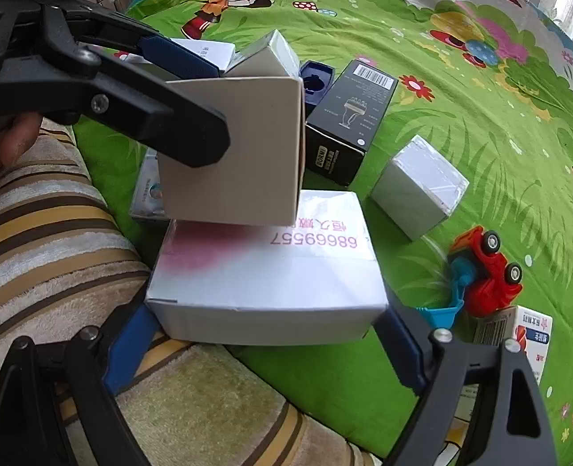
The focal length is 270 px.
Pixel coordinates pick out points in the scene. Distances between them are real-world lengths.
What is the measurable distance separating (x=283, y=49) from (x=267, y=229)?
0.130 meters

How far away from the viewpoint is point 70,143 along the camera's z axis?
15.1 centimetres

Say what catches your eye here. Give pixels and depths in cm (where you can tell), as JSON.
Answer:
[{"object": "medicine box", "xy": [525, 334]}, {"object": "red toy truck", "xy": [485, 272], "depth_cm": 12.5}, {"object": "striped cushion", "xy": [18, 236]}]

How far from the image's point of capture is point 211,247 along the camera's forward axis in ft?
0.344

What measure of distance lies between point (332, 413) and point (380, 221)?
116 millimetres

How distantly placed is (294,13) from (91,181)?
11.56 inches

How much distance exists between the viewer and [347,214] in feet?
0.396

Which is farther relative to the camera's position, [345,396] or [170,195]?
[345,396]

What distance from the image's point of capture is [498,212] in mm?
170

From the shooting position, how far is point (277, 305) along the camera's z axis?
9.0 cm

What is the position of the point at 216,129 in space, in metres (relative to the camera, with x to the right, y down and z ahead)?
(-0.020, -0.029, 0.072)

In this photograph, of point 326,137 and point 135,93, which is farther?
point 326,137

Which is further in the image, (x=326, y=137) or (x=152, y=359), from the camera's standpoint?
(x=326, y=137)

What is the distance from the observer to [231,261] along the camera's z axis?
0.331 feet

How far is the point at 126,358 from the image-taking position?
0.072 meters

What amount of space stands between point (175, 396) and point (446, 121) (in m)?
0.274

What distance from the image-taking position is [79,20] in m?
0.071

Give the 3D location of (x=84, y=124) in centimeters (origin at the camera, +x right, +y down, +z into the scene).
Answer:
(-16.9, -8.7, 16.9)
